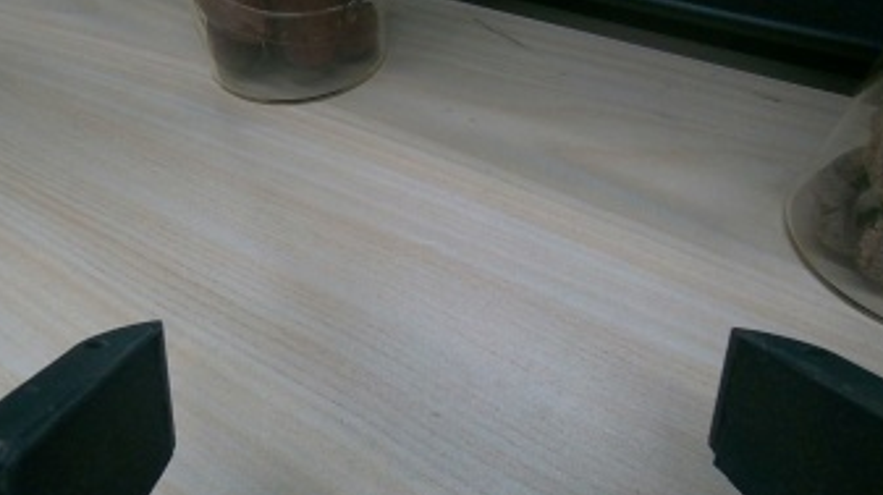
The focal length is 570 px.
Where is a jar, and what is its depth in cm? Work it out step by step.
Location: (292, 37)
Edges: (208, 45), (383, 45)
Size in the image = 383 − 208 = 175 px
Actual size ≈ 6.0 cm
Depth = focal length × actual size ÷ size in the image = 570 × 6.0 ÷ 175 = 19.5 cm
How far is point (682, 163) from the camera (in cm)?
16.8
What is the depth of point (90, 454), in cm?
6.3
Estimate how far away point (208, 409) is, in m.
0.127
